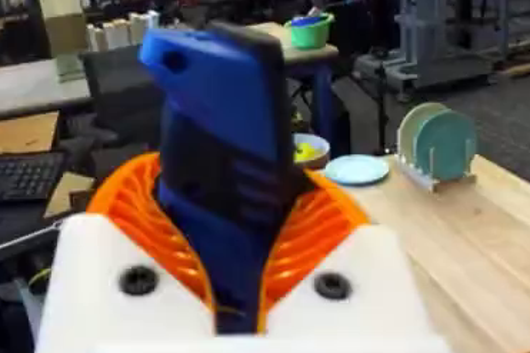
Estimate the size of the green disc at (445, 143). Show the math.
Physical size ≈ 11.3 cm
Edge pixels: (445, 112), (445, 179)
Size in the image = 179 - 112 = 67 px
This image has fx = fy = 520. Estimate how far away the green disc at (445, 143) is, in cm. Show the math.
Distance = focal length · physical size / size in the image = 520 · 11.3 / 67 = 87.7 cm
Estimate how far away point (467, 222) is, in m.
0.767
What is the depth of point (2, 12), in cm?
525.7
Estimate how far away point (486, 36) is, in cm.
422.2
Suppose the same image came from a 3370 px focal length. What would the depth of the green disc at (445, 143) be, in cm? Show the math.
Distance = focal length · physical size / size in the image = 3370 · 11.3 / 67 = 568.4 cm
